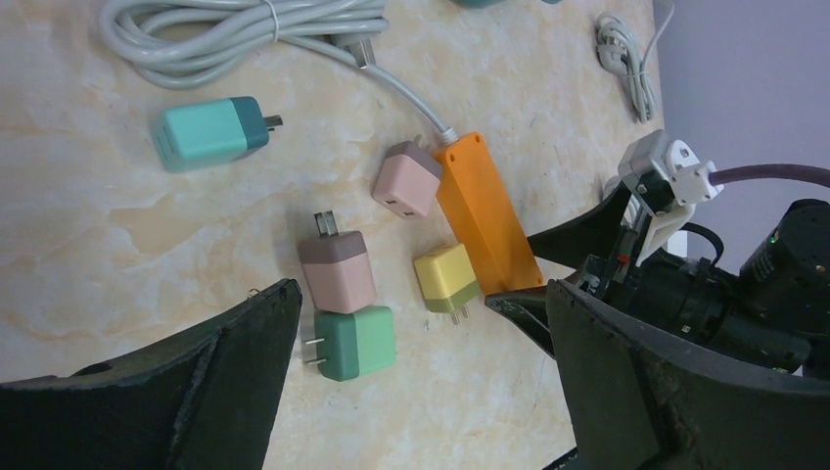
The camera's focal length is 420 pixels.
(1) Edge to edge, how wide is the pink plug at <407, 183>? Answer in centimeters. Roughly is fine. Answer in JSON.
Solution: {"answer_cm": 4}
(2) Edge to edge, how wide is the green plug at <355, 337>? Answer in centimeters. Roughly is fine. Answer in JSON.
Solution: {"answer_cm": 5}
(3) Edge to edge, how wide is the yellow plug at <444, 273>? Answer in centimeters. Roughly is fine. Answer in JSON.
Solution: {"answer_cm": 4}
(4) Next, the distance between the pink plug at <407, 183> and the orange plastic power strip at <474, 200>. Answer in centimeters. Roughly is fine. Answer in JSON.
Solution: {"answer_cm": 7}
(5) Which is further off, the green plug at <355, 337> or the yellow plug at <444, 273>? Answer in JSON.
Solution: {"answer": "yellow plug"}
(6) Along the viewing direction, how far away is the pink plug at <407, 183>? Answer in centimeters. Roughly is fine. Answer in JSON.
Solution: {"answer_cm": 30}
